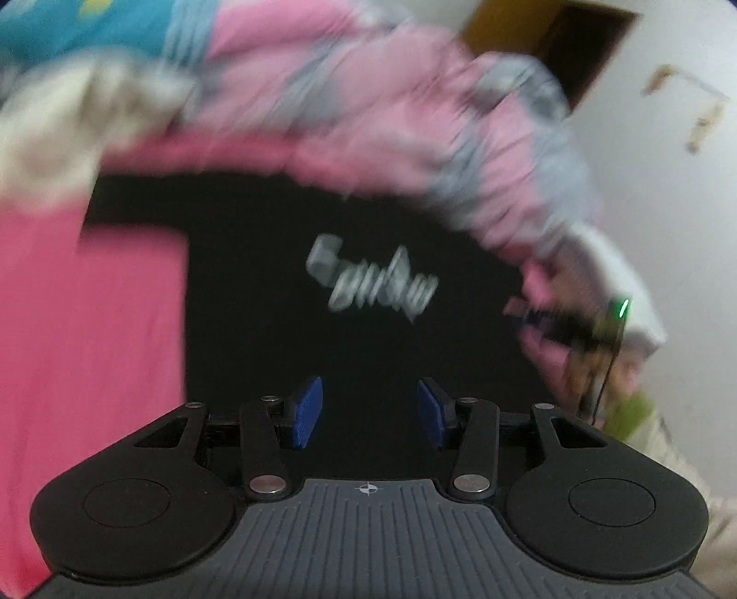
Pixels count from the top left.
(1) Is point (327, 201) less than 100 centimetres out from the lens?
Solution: yes
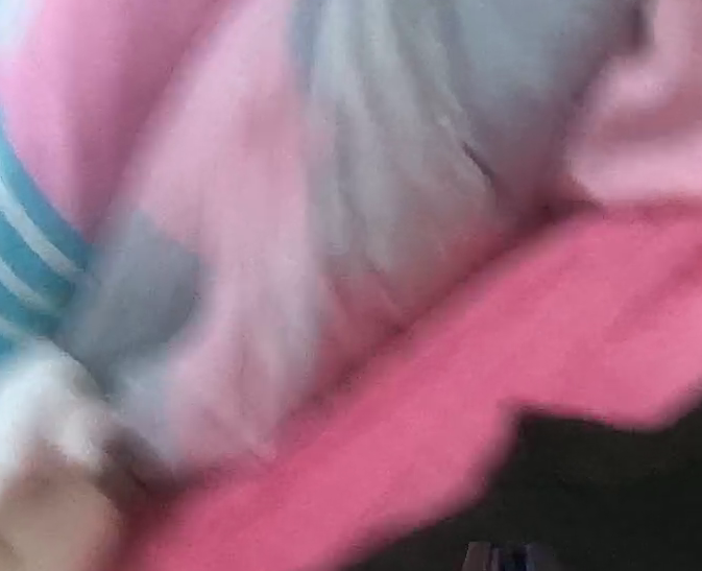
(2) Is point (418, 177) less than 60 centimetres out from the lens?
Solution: yes
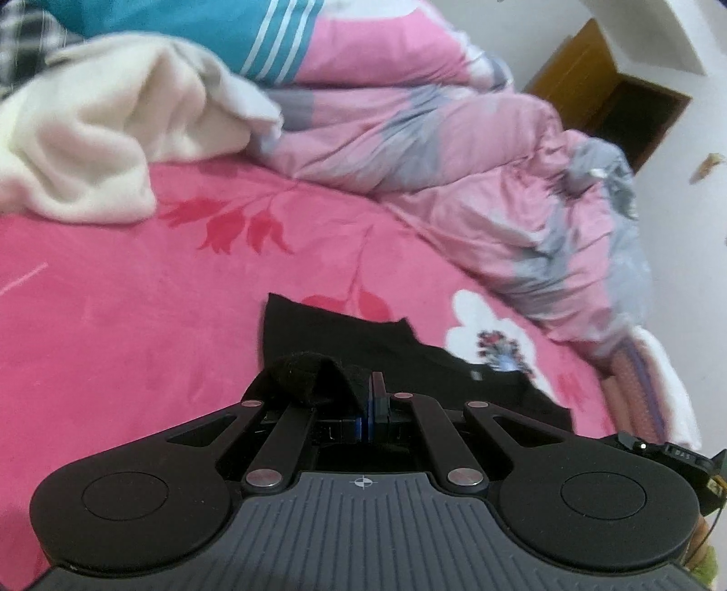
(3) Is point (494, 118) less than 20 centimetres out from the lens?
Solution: no
